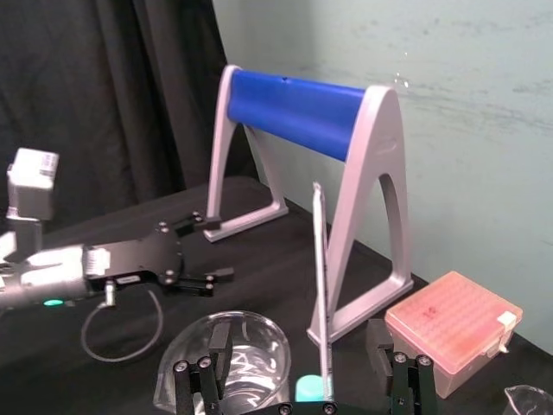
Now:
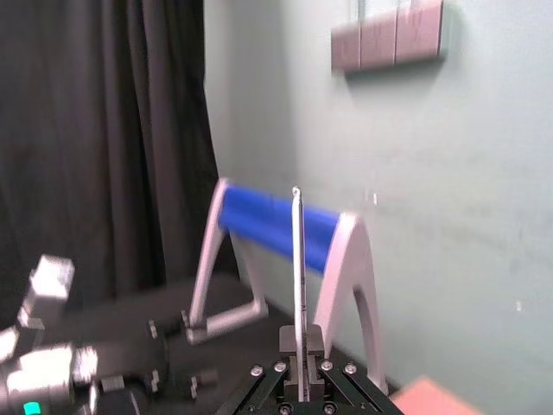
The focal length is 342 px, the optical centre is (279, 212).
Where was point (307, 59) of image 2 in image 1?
out of view
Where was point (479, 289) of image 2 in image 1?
[520, 181]
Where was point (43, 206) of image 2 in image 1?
[50, 113]
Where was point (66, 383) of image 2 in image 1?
[80, 278]
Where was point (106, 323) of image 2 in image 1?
[125, 226]
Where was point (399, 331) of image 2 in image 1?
[424, 228]
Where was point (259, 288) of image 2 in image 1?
[277, 184]
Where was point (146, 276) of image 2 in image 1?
[164, 181]
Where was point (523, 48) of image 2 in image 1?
out of view
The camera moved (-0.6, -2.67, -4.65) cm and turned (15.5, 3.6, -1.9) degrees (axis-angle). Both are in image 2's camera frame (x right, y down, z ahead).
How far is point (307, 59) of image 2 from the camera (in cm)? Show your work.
Match in image 1: out of view, so can't triangulate
Depth by eye ≈ 89.9 cm
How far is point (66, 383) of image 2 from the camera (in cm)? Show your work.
Match in image 1: (80, 278)
Lens distortion: small
With the camera's turn undone = (80, 278) rotated by (-15.5, -3.6, 1.9) degrees = (25, 379)
Shift in x = 25 - 66 = -41 px
Pixels from centre = 25 - 279 = -254 px
Depth = (focal length * move right - pixels from centre * move ahead) / shift = (342 * (-0.6) - (-254) * (-4.65)) / (-41) = (-205.2 - 1181.1) / (-41) = -1386.3 / (-41) = 33.8 cm
